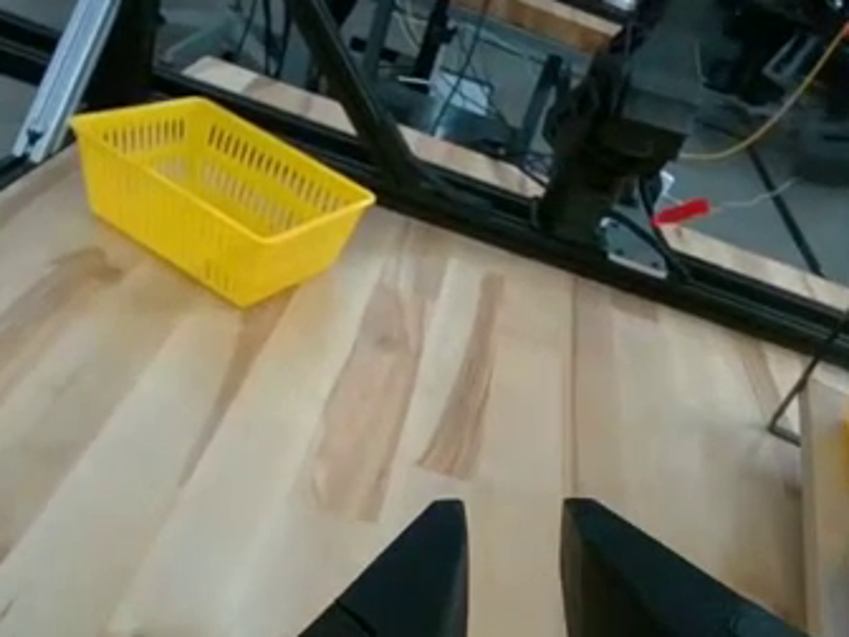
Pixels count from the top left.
If a printed copy of the photo were rotated by 180 degrees once, where would the yellow basket seen at (x=216, y=165) be, left or right?
=> right
Is the left half of the image free of the yellow basket seen at (x=216, y=165)?
=> no
